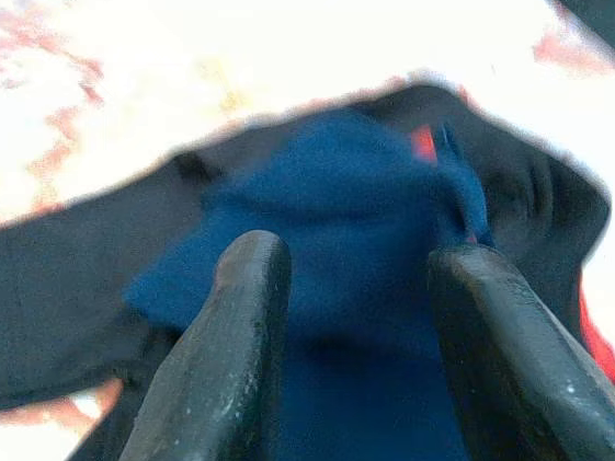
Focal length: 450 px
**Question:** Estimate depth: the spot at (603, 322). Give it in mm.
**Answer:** 189 mm.

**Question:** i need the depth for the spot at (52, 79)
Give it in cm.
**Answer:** 47.2 cm.

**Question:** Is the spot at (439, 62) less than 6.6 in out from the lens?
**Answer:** No.

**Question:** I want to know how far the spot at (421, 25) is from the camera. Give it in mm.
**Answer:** 463 mm.

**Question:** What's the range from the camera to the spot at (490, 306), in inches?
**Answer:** 2.6 in.

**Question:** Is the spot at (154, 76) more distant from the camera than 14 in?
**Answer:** Yes.

